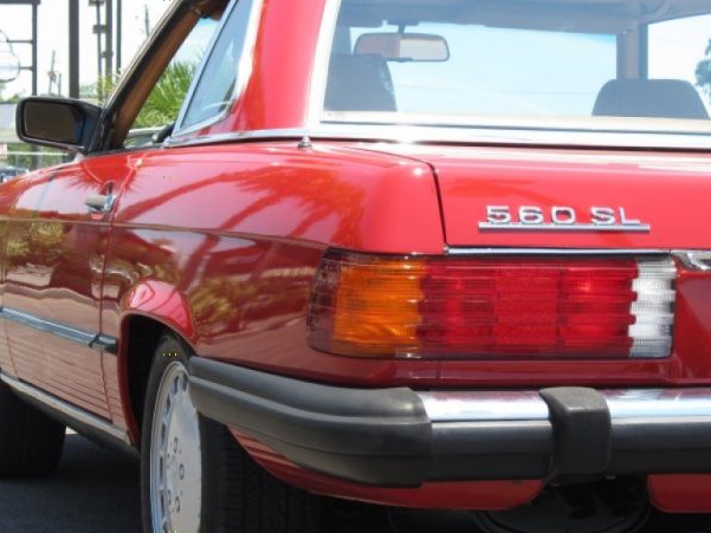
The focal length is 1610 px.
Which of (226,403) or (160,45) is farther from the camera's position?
(160,45)

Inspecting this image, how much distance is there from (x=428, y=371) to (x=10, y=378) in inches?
119

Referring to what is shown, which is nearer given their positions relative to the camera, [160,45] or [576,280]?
[576,280]

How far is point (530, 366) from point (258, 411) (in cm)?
57

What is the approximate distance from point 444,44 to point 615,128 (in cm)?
60

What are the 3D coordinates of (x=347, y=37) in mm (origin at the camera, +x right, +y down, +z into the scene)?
(-20, -566, 3995)

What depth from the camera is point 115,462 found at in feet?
22.2

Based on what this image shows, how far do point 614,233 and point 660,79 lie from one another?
45.7 inches

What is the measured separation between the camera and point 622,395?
10.1 feet

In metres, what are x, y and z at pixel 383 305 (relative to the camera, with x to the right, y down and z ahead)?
(0.05, 0.07, 3.09)

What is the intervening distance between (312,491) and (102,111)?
2.32m

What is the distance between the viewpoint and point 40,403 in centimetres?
534

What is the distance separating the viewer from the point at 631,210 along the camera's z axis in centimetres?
315

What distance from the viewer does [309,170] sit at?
3.38 m

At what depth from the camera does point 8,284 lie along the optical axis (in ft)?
18.6

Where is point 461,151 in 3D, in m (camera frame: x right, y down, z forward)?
(0.22, -0.24, 3.34)

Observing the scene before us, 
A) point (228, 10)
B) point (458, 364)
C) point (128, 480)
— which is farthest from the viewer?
point (128, 480)

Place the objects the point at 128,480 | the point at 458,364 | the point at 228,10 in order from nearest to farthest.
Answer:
the point at 458,364, the point at 228,10, the point at 128,480

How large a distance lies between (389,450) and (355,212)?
19.2 inches

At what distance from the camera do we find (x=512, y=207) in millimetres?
3099

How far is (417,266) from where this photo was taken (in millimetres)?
3069

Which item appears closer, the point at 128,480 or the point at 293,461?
the point at 293,461

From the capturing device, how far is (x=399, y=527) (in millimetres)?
3507
